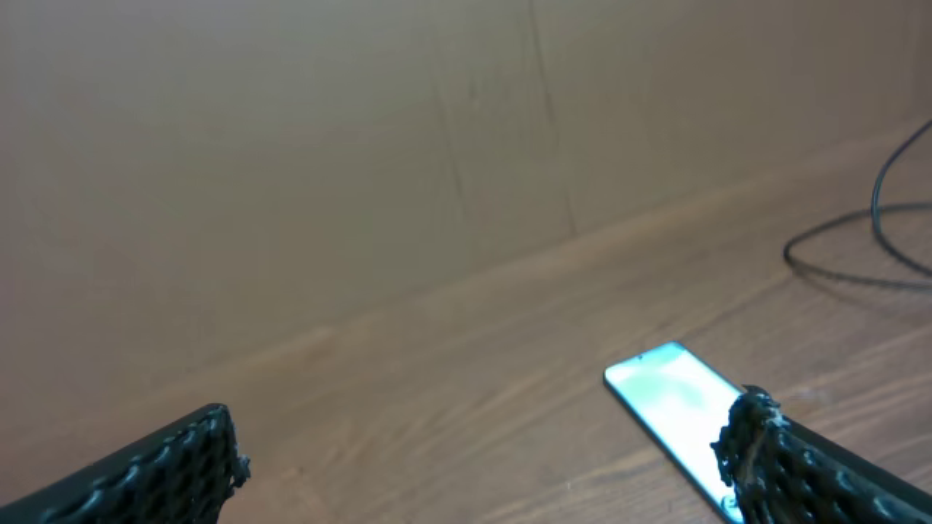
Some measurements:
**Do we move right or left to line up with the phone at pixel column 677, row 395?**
Right

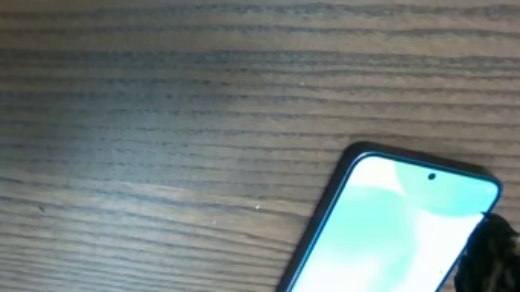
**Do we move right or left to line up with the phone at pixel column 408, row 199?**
Right

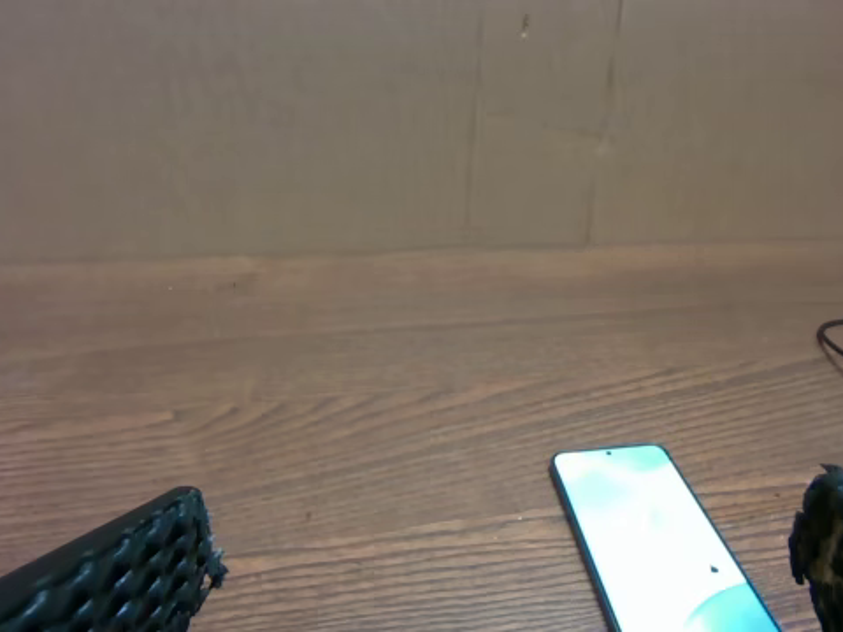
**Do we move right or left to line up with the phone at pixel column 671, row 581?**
Right

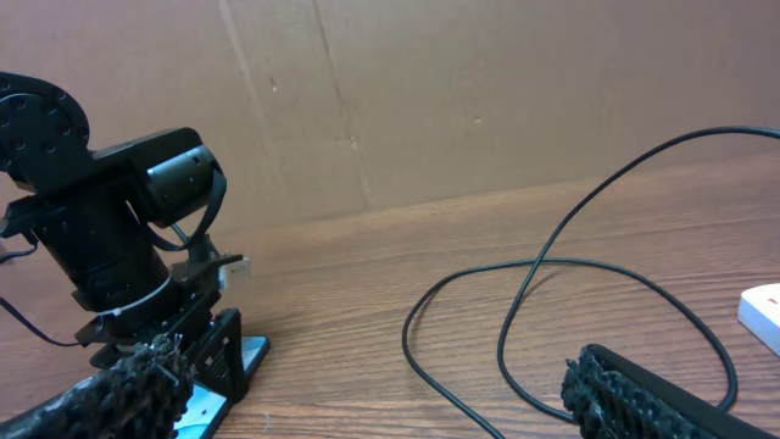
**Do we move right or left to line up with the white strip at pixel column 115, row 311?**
Left

